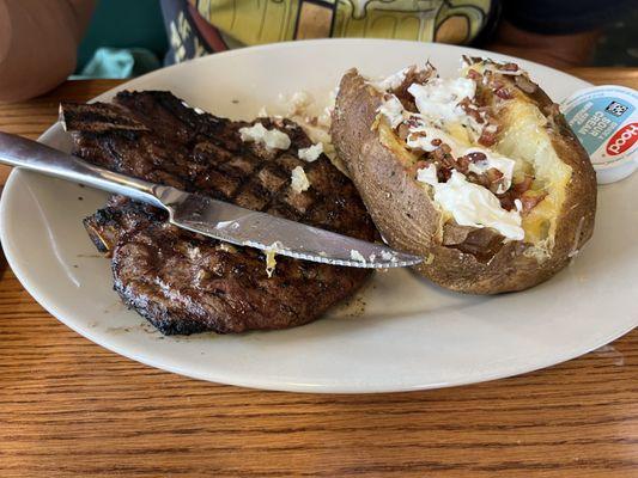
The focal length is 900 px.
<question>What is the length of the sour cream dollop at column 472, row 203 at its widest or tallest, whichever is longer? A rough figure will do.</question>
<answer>Roughly 6 cm at its longest.</answer>
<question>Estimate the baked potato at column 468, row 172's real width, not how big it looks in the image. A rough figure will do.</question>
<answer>10 cm or so.</answer>
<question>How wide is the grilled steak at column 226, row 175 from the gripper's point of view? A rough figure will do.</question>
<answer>The grilled steak at column 226, row 175: about 16 cm.</answer>
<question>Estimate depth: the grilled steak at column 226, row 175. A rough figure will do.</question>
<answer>46 cm from the camera.</answer>
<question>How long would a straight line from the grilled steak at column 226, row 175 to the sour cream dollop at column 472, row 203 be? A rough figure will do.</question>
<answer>Roughly 13 cm in a straight line.</answer>
